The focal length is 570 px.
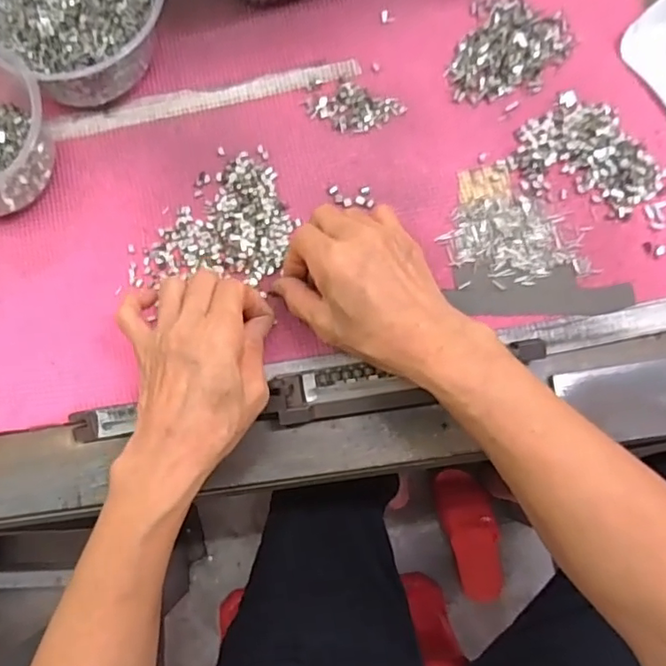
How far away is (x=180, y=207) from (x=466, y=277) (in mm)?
208

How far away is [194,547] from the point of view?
974mm

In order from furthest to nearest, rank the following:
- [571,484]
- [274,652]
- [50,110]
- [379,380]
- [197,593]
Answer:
[197,593]
[274,652]
[50,110]
[379,380]
[571,484]

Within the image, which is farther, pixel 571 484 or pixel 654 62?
pixel 654 62

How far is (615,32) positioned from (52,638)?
21.94 inches

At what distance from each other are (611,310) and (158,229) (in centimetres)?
31.5

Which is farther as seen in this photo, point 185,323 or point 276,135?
point 276,135

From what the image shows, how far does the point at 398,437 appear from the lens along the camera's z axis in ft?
1.27

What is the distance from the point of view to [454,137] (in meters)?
0.45

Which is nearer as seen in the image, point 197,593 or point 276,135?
point 276,135

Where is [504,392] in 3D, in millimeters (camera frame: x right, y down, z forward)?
(91, 35, 322)

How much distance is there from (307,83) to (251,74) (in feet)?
0.15

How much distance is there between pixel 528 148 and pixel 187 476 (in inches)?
12.93

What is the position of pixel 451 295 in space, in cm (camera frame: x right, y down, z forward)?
(7.8, -2.3, 40.9)

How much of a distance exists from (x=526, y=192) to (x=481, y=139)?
5.2 centimetres

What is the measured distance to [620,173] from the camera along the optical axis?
433mm

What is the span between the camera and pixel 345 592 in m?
0.54

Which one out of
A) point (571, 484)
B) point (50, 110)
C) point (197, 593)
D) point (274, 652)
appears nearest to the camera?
point (571, 484)

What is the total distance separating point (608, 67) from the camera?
466mm

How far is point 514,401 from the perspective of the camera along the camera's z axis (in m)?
0.32

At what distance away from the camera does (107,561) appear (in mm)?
289

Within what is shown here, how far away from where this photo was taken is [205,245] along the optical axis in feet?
1.34

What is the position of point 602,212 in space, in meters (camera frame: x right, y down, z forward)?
(0.180, -0.078, 0.430)
